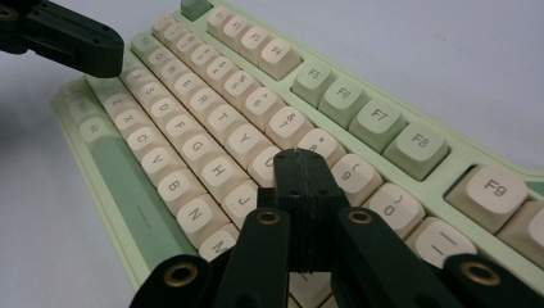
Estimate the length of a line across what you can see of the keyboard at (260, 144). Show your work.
Real size ≈ 21.3 cm
Edge pixels: (68, 142), (482, 148)
Size in pixels = sqrt((482 - 68)^2 + (148 - 142)^2) = 414 px
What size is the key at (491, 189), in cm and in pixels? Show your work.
Real size ≈ 1.9 cm
Edge pixels: (470, 217), (506, 172)
Size in pixels = sqrt((506 - 470)^2 + (217 - 172)^2) = 58 px
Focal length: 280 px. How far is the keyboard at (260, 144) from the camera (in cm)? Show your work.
Distance = focal length * real size / size in pixels = 280 * 21.3 / 414 = 14.4 cm
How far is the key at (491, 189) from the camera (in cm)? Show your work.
Distance = focal length * real size / size in pixels = 280 * 1.9 / 58 = 9.2 cm
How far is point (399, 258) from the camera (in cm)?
5.3
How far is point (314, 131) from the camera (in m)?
0.121
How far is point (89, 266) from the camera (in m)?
0.144
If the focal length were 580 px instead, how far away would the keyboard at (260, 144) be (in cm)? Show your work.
Distance = focal length * real size / size in pixels = 580 * 21.3 / 414 = 29.8 cm
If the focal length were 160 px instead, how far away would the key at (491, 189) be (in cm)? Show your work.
Distance = focal length * real size / size in pixels = 160 * 1.9 / 58 = 5.2 cm
